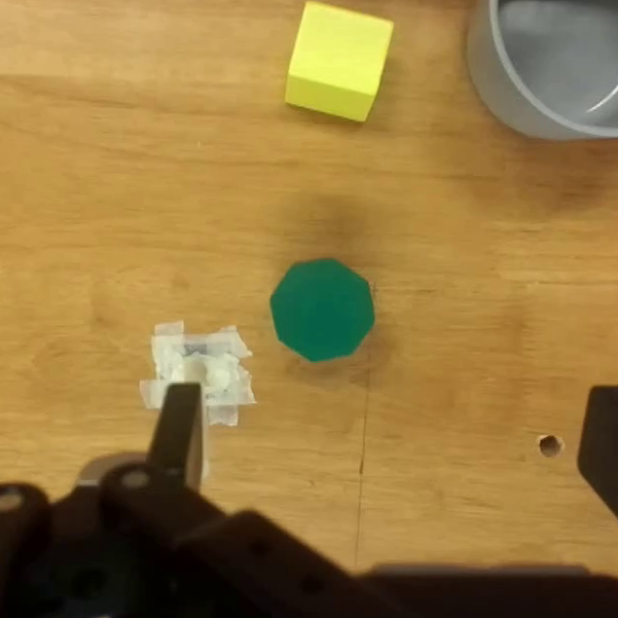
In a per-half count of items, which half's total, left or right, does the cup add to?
right
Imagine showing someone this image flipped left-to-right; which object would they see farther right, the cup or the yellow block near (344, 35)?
the yellow block
